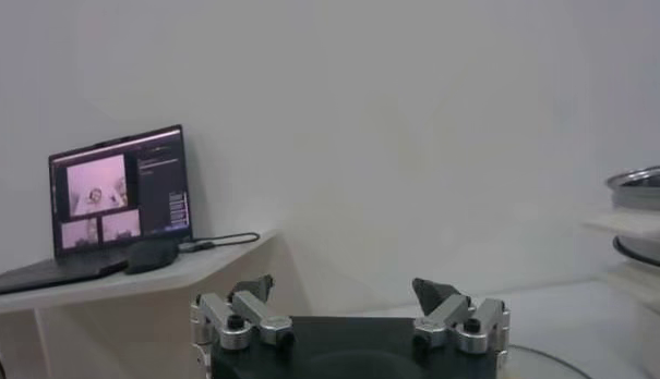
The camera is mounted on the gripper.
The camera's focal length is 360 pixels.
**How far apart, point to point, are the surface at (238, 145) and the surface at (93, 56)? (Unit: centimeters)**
42.2 centimeters

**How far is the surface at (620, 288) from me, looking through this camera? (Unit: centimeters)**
35.1 centimeters

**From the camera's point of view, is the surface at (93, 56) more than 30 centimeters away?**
Yes

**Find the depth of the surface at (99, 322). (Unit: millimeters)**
884 millimeters

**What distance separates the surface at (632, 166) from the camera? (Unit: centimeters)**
63.6 centimeters

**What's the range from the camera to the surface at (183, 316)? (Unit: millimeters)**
837 millimeters

